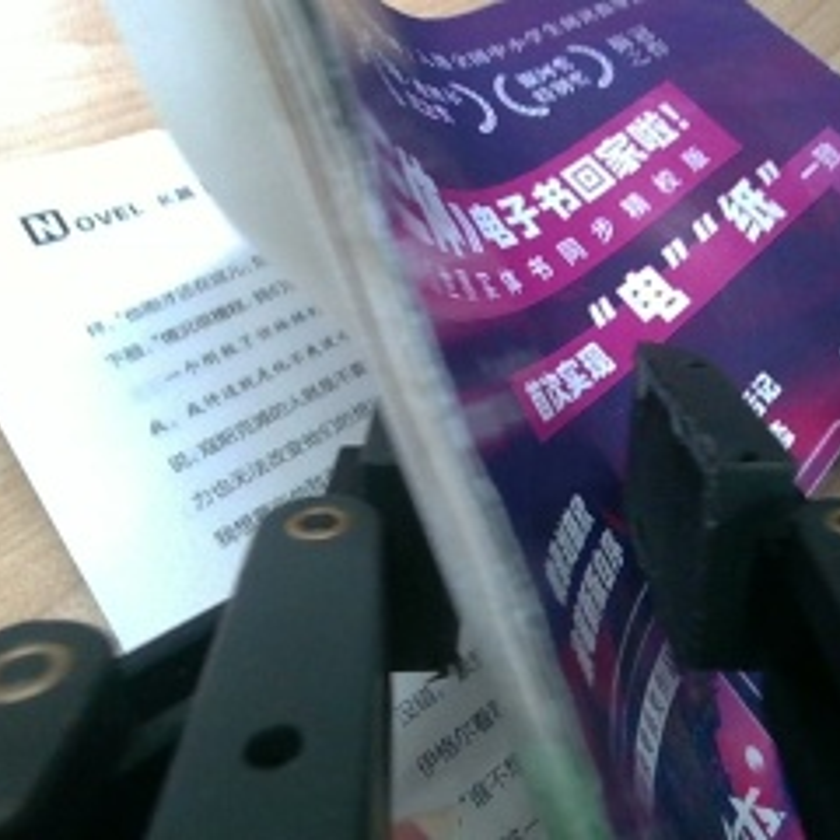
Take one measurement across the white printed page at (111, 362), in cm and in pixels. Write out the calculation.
Real size ≈ 5.1 cm
Opposite edges: (2, 423), (277, 270)
Apparent size = √((277 − 2)² + (423 − 270)²) = 315 px
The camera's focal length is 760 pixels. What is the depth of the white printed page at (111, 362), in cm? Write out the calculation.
Distance from the camera = focal length × real size / apparent size = 760 × 5.1 / 315 = 12.3 cm
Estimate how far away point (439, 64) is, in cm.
15.8
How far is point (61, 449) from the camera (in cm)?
11.9
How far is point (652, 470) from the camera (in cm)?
9.3
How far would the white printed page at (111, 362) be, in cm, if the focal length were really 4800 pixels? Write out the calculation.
Distance from the camera = focal length × real size / apparent size = 4800 × 5.1 / 315 = 77.7 cm
